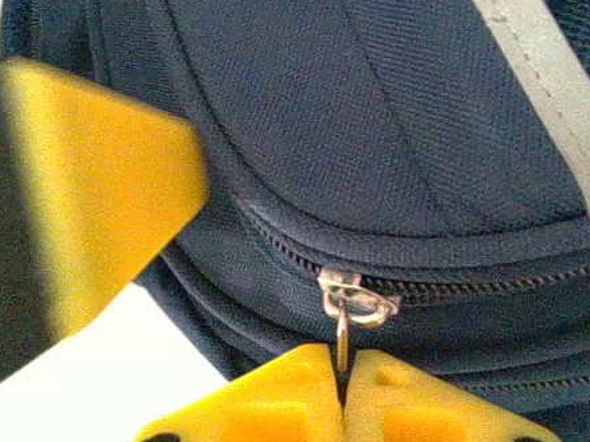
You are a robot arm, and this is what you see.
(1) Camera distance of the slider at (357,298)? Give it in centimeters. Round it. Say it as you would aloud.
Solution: nine centimetres
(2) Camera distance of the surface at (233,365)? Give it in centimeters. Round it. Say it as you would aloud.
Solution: fourteen centimetres
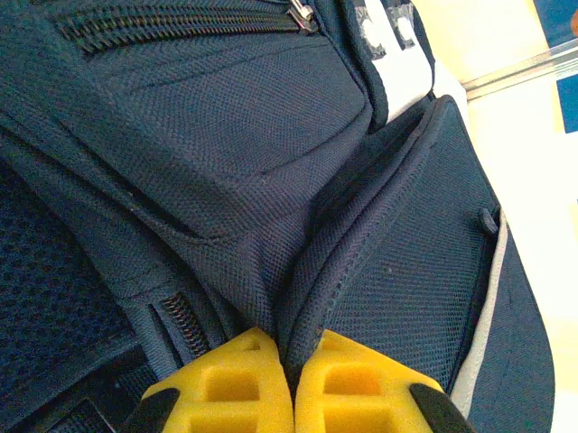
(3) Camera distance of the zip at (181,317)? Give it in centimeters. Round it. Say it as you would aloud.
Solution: nine centimetres
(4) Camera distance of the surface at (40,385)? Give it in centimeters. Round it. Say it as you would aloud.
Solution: nine centimetres
